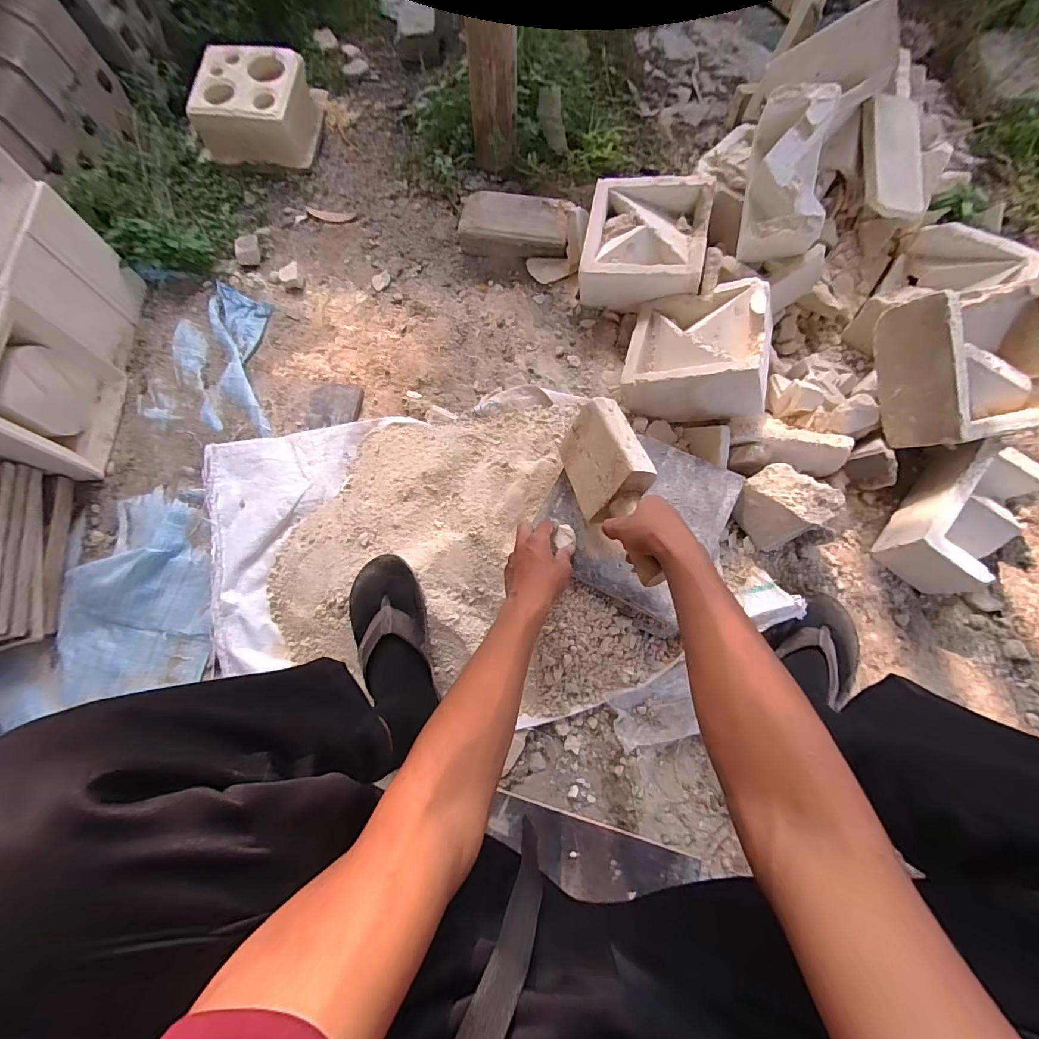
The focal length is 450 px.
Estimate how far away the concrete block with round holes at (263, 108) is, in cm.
101.9
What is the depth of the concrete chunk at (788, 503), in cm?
66.0
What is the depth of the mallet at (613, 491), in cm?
58.1
